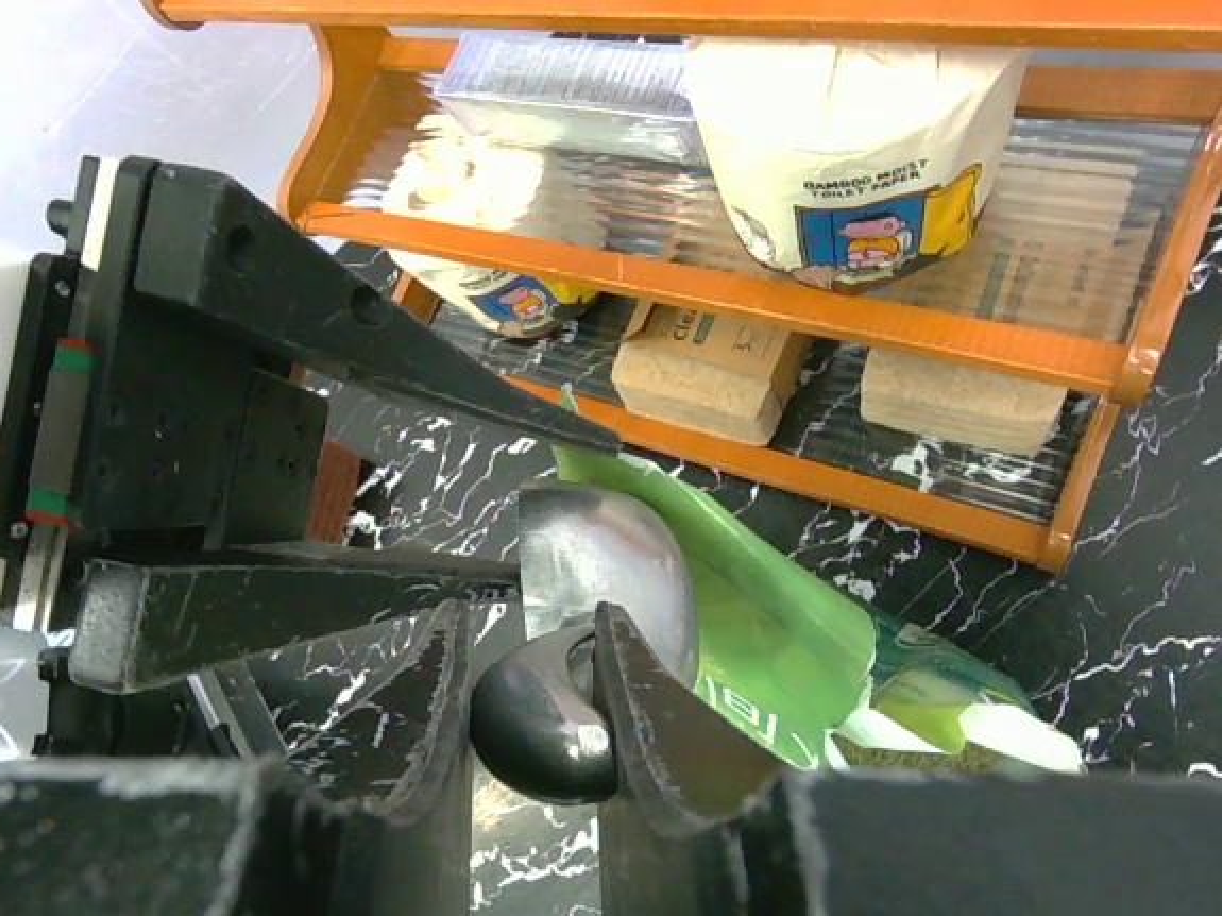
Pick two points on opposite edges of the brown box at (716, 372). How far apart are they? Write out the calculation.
Physical size ~ 10.7 cm
Endpoints: (620, 346), (790, 393)
Size in the image = sqrt((790 - 620)**2 + (393 - 346)**2) = 176 px
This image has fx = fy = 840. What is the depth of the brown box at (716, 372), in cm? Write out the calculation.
Depth = focal length * physical size / size in the image = 840 * 10.7 / 176 = 51.1 cm
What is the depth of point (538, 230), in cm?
48.2
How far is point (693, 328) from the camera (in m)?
0.50
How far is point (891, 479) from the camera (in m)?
0.50
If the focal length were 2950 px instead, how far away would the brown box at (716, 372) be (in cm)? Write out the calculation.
Depth = focal length * physical size / size in the image = 2950 * 10.7 / 176 = 179.3 cm
